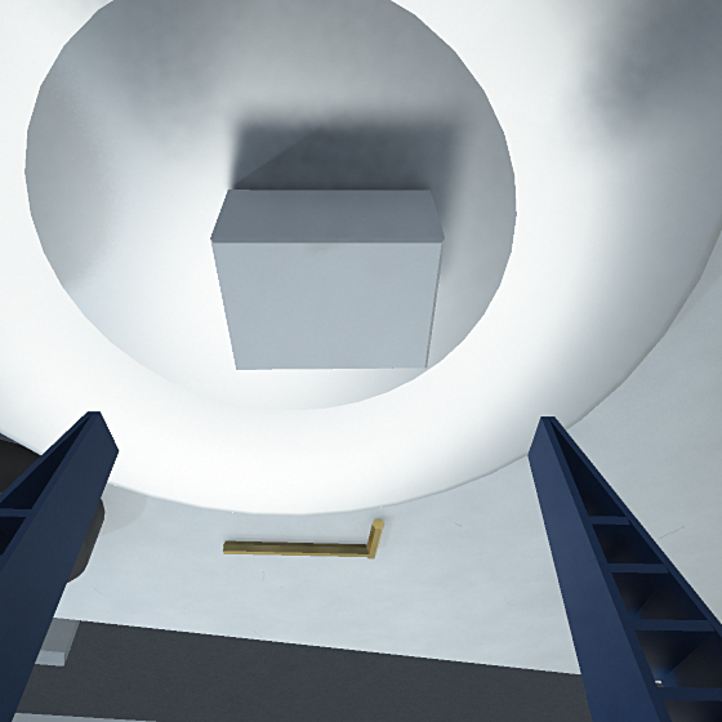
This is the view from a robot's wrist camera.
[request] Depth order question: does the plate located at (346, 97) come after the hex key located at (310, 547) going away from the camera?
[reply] No.
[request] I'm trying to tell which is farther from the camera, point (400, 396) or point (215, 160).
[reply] Point (400, 396).
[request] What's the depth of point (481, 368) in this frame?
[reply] Around 20.0 centimetres.
